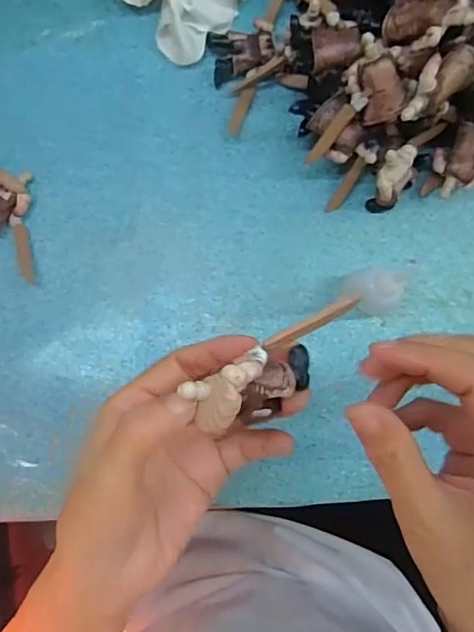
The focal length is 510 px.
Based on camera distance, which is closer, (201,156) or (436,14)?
(436,14)

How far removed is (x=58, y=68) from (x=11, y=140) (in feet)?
0.21

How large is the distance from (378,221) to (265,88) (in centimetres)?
12.7

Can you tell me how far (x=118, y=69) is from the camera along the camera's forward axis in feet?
1.24

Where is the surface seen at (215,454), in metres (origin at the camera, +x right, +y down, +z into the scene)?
(-0.010, 0.066, 0.244)

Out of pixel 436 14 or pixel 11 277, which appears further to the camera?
pixel 11 277

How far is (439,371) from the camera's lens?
0.19 meters

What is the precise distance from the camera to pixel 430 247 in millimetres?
378

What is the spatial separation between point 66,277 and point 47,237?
3.2cm

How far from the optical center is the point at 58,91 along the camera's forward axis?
0.38m

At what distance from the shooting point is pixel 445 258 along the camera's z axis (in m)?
0.38

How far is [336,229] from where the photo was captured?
375mm

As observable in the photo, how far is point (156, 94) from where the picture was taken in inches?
14.86

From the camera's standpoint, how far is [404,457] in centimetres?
18.9

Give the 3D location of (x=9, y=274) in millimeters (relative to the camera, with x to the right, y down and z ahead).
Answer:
(-162, -29, 363)

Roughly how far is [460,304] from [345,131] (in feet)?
0.49

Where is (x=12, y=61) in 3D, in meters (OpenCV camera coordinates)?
(-0.164, -0.186, 0.375)

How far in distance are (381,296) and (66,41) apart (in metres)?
0.29

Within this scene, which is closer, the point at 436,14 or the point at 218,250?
the point at 436,14

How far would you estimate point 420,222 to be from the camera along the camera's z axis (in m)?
0.38

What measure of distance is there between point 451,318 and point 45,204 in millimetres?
303
